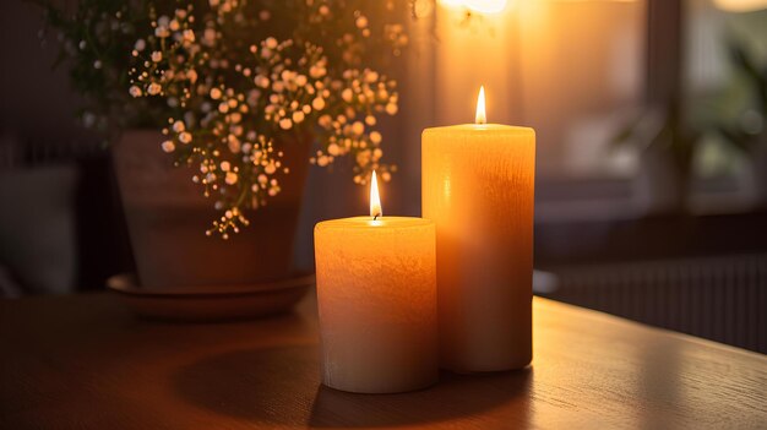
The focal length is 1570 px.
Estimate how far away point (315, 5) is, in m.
1.11
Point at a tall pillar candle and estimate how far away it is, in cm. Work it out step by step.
Position in the image: (483, 239)
Edge pixels: (480, 90), (488, 369)
Apparent size = √((488 − 480)² + (369 − 90)²) = 279 px
True size ≈ 16.7 cm
Depth = focal length × true size / apparent size = 1570 × 16.7 / 279 = 94.0 cm
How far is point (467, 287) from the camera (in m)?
0.94
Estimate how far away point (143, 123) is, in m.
1.14
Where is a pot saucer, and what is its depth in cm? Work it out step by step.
Position in the image: (212, 298)
Edge pixels: (109, 288), (305, 293)
Apparent size = √((305 − 109)² + (293 − 288)²) = 196 px
True size ≈ 14.0 cm
Depth = focal length × true size / apparent size = 1570 × 14.0 / 196 = 112.1 cm
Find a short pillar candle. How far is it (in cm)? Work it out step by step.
Position in the image: (376, 301)
Edge pixels: (371, 191), (381, 392)
Apparent size = √((381 − 371)² + (392 − 191)²) = 201 px
True size ≈ 11.5 cm
Depth = focal length × true size / apparent size = 1570 × 11.5 / 201 = 89.8 cm
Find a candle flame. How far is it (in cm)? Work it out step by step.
Position in the image: (375, 199)
Edge pixels: (373, 170), (375, 218)
Apparent size = √((375 − 373)² + (218 − 170)²) = 48 px
True size ≈ 2.8 cm
Depth = focal length × true size / apparent size = 1570 × 2.8 / 48 = 91.6 cm
